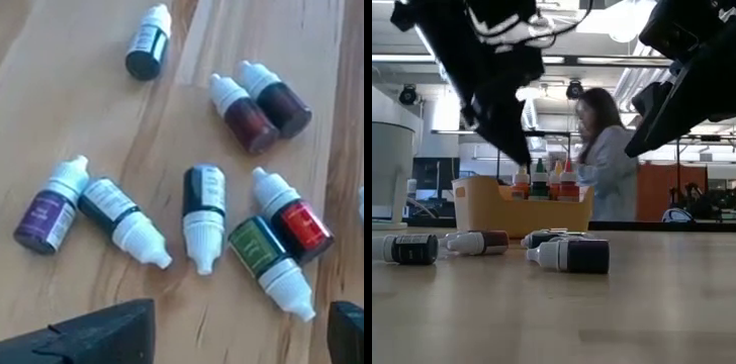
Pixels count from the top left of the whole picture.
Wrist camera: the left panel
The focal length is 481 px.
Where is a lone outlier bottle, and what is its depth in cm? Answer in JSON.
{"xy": [147, 41], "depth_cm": 24.8}
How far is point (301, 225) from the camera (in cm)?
20.4
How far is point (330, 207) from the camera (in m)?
0.23
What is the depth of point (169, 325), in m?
0.20
